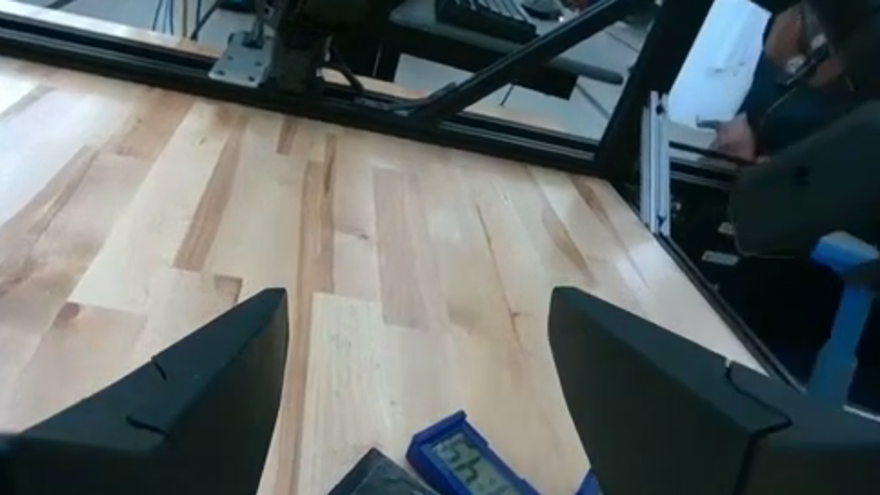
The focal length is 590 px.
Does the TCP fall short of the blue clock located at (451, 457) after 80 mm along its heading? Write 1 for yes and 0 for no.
1
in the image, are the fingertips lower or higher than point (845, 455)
Higher
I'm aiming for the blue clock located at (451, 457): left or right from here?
Right!
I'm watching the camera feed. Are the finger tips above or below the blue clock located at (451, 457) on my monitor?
Above
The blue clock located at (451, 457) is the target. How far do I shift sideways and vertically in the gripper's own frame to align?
Right by 26 mm; down by 144 mm
